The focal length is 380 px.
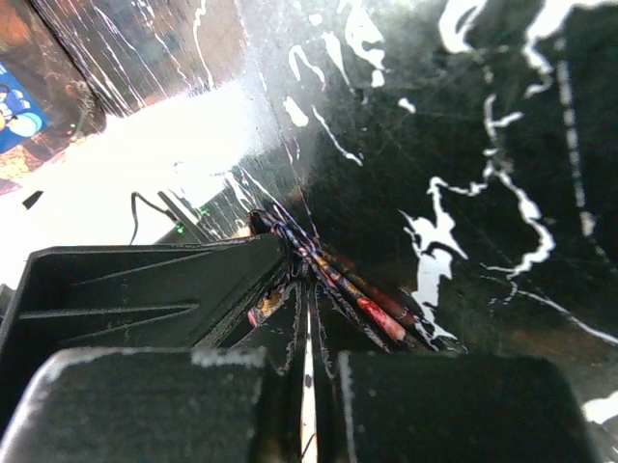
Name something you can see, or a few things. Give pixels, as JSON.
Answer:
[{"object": "tie", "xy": [377, 313]}]

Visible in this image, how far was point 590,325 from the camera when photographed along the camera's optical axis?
5.1 centimetres

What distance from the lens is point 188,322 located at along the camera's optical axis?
11.6 centimetres

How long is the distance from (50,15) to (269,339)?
299 mm

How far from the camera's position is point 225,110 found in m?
0.108

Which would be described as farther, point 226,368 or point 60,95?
point 60,95

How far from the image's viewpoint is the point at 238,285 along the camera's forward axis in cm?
12.4

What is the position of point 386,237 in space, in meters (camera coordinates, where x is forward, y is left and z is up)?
(0.082, -0.016, 0.000)

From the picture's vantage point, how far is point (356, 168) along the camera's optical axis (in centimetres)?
7.2

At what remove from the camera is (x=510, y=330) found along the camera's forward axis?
0.223ft

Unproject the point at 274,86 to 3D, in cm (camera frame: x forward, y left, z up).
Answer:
(7.5, 0.8, 3.0)

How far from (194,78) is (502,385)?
0.361 feet

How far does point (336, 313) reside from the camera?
0.103 meters

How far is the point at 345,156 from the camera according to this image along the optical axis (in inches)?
2.86

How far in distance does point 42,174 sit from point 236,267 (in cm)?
42.4

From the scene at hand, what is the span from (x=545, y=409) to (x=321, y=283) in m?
0.110

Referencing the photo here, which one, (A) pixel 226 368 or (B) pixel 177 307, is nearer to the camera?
(A) pixel 226 368

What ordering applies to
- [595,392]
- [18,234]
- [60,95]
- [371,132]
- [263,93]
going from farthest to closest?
[18,234] > [60,95] > [263,93] > [371,132] > [595,392]
